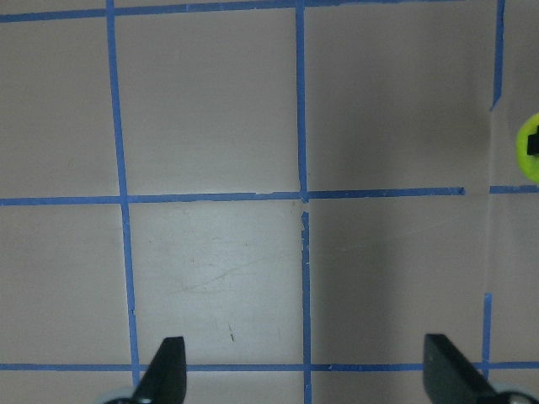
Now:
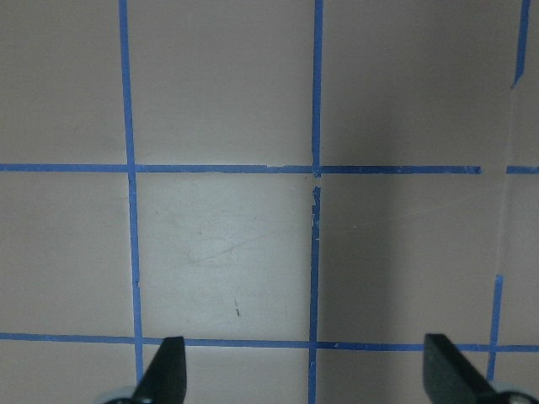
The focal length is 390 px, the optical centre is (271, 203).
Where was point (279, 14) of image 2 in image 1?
[262, 48]
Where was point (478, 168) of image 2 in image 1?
[462, 189]
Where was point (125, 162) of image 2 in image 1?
[117, 194]
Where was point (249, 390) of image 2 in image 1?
out of view
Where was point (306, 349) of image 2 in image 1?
[301, 372]
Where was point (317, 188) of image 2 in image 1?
[306, 214]
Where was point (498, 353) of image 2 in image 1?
[490, 371]
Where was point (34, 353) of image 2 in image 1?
[33, 382]
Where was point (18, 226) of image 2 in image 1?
[16, 259]
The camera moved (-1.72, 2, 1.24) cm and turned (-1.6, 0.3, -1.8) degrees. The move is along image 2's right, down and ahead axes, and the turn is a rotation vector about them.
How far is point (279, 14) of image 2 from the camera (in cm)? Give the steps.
In image 1: (262, 48)
Lens distortion: small
Without the rotation = (262, 48) rotated by (1.6, -0.3, 1.8) degrees = (265, 35)
Shift in y = 35 − 14 = 21 px
Pixels from centre = 35 − 203 = -168 px
Depth = (focal length × move down − pixels from centre × move ahead) / shift = (390 × 2 − (-168) × 1.24) / 21 = (780 − (-208.32)) / 21 = 988.32 / 21 = 47.1 cm
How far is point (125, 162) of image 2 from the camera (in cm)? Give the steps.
In image 1: (117, 194)
Lens distortion: small
Without the rotation = (117, 194) rotated by (1.6, -0.3, 1.8) degrees = (115, 178)
Shift in y = 178 − 162 = 16 px
Pixels from centre = 178 − 203 = -25 px
Depth = (focal length × move down − pixels from centre × move ahead) / shift = (390 × 2 − (-25) × 1.24) / 16 = (780 − (-31)) / 16 = 811 / 16 = 50.7 cm
